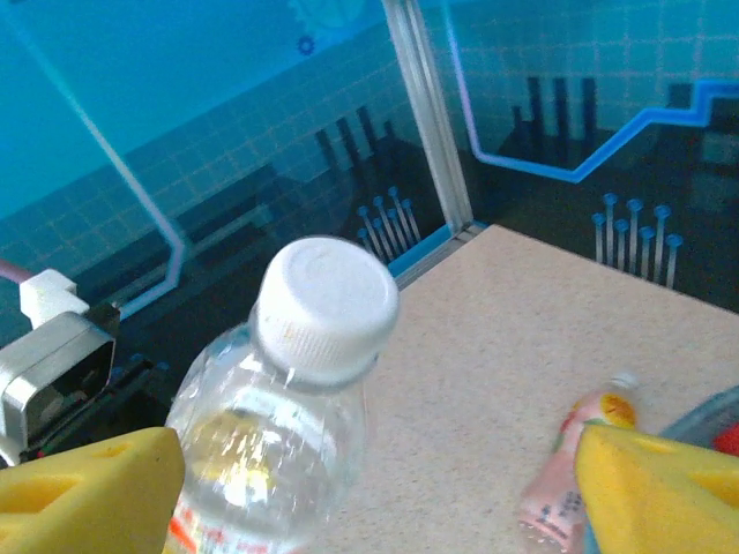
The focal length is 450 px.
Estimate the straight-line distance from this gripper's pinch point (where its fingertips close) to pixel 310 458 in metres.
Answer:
0.029

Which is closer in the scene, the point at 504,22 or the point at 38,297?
the point at 38,297

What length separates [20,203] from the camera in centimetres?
58.2

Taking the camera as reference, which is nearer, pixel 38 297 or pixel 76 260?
pixel 38 297

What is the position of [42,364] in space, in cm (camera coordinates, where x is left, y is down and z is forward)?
(12.5, 3.1, 16.9)

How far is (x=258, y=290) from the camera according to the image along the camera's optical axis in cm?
80.2

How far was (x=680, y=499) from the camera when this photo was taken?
2.51 inches

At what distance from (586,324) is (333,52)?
0.567 m

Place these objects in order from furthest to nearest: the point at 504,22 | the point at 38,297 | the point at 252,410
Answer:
1. the point at 504,22
2. the point at 38,297
3. the point at 252,410

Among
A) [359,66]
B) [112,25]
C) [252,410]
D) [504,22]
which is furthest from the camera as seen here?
[359,66]

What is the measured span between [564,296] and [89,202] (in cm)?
70.5

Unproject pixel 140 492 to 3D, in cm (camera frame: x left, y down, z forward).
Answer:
(4.0, 3.7, 7.8)

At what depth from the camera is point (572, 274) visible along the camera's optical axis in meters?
0.724

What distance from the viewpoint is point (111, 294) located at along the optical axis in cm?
67.9

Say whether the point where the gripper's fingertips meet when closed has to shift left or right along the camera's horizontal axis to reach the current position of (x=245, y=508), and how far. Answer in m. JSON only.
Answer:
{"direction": "left", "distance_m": 0.035}

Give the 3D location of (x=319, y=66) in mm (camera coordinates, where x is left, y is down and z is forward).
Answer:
(82, -341, 713)

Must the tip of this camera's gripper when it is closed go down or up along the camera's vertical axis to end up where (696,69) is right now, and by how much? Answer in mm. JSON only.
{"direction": "up", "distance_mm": 252}

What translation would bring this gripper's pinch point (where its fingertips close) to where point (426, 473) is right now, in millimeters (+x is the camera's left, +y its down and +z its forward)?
(-66, 201, 458)

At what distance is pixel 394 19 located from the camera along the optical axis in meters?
0.735

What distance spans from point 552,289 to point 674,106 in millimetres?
305

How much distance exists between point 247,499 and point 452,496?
0.463 meters

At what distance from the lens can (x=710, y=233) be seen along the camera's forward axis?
21.36 inches

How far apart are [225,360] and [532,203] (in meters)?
0.746

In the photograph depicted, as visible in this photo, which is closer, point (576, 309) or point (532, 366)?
point (532, 366)

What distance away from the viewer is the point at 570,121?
2.027 ft

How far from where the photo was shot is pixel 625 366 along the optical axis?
1.872 ft

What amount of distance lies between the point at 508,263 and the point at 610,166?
0.240 m
